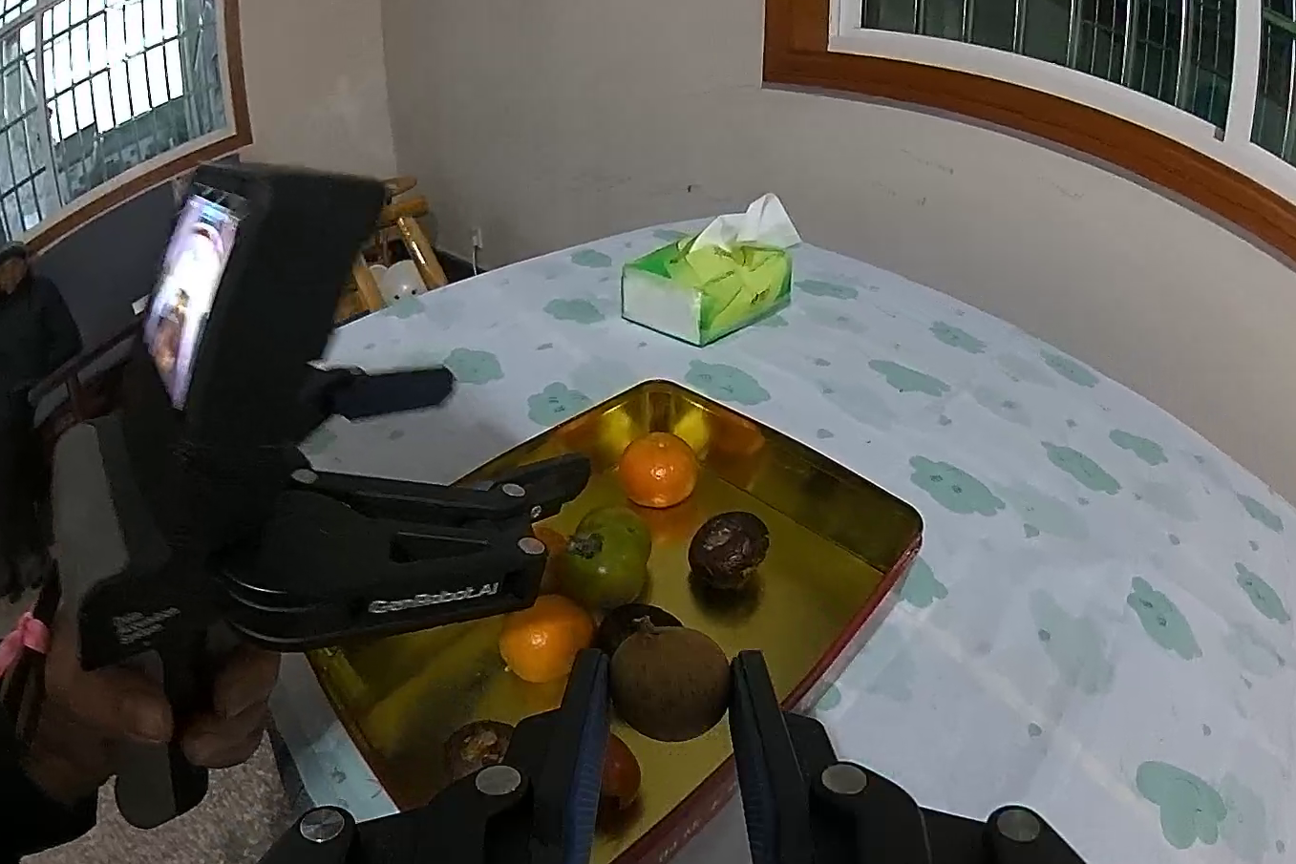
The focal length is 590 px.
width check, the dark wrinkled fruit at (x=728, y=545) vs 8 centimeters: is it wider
nope
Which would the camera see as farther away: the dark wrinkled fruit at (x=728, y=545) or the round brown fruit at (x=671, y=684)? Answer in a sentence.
Looking at the dark wrinkled fruit at (x=728, y=545) and the round brown fruit at (x=671, y=684), the one further back is the dark wrinkled fruit.
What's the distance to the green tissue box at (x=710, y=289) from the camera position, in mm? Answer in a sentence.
The green tissue box at (x=710, y=289) has a depth from the camera of 440 millimeters.
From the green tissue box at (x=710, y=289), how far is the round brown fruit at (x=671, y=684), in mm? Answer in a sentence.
The green tissue box at (x=710, y=289) and the round brown fruit at (x=671, y=684) are 396 millimeters apart.
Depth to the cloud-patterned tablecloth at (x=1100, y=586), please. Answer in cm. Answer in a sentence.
From the viewpoint of this photo, the cloud-patterned tablecloth at (x=1100, y=586) is 27.8 centimeters away.
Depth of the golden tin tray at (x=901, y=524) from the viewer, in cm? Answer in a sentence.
The camera sees the golden tin tray at (x=901, y=524) at a depth of 25.8 centimeters.
